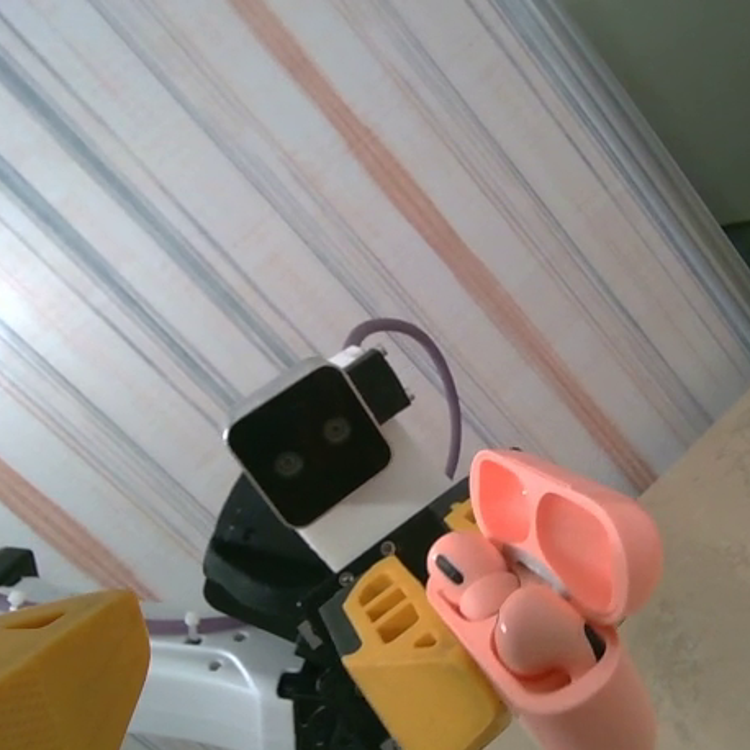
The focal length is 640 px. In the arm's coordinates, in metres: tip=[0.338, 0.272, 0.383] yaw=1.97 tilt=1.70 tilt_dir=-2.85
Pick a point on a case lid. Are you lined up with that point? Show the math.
Case lid: at (595, 539)
Spot straight below the gripper: (564, 724)
Offset right in the picture ≈ 0.020 m
Offset up in the picture ≈ 0.016 m
Picture right, in the arm's axes = (cos(yaw), sin(yaw)) = (cos(1.97), sin(1.97)) = (-0.389, 0.921)
Picture up, in the arm's axes = (-sin(yaw), cos(yaw)) = (-0.921, -0.389)
Move = offset right × picture right + offset up × picture up = 0.020 × (-0.389, 0.921) + 0.016 × (-0.921, -0.389) = (-0.023, 0.012) m
Goal = tip + move = (0.338, 0.272) + (-0.023, 0.012) = (0.315, 0.284) m
Distance to move = √((-0.023)² + 0.012²) = 0.026 m
Lined up (within 0.02 m)? 0.026 ≥ 0.02, so no
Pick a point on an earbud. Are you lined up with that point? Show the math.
Earbud: at (541, 637)
Spot straight below the gripper: (564, 724)
Offset right in the picture ≈ 0.003 m
Offset up in the picture ≈ 0.010 m
Picture right, in the arm's axes = (cos(yaw), sin(yaw)) = (cos(1.97), sin(1.97)) = (-0.389, 0.921)
Picture up, in the arm's axes = (-sin(yaw), cos(yaw)) = (-0.921, -0.389)
Move = offset right × picture right + offset up × picture up = 0.003 × (-0.389, 0.921) + 0.010 × (-0.921, -0.389) = (-0.010, -0.001) m
Goal = tip + move = (0.338, 0.272) + (-0.010, -0.001) = (0.328, 0.271) m
Distance to move = √((-0.010)² + (-0.001)²) = 0.010 m
Lined up (within 0.02 m)? 0.010 < 0.02, so yes
